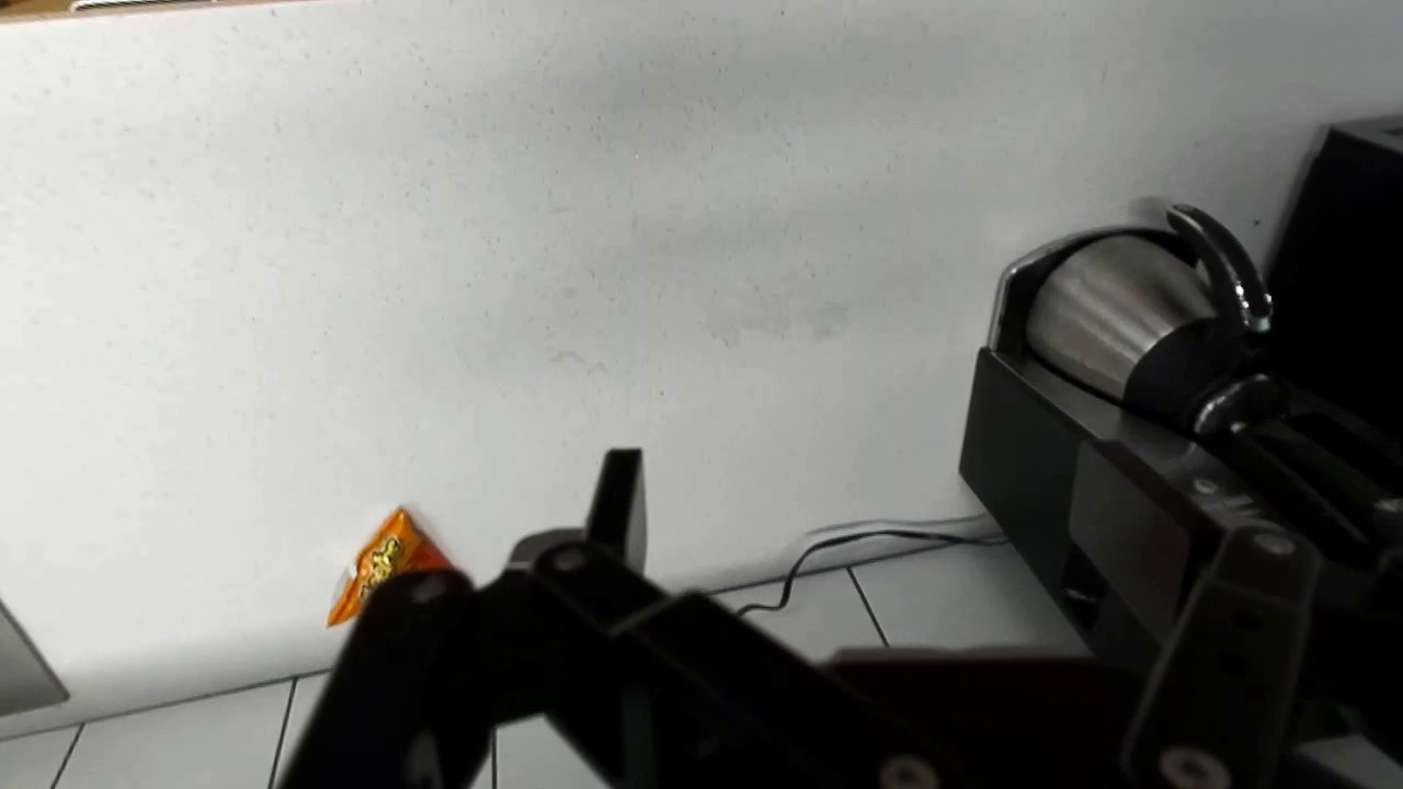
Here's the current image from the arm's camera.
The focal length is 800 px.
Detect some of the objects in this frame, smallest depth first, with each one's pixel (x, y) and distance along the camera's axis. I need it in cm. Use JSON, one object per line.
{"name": "black coffee maker", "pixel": [1129, 412], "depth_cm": 67.4}
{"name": "stainless steel carafe", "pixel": [1125, 318], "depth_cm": 68.8}
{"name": "orange snack bag", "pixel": [398, 546], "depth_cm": 73.8}
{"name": "black appliance", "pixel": [1335, 278], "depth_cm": 74.9}

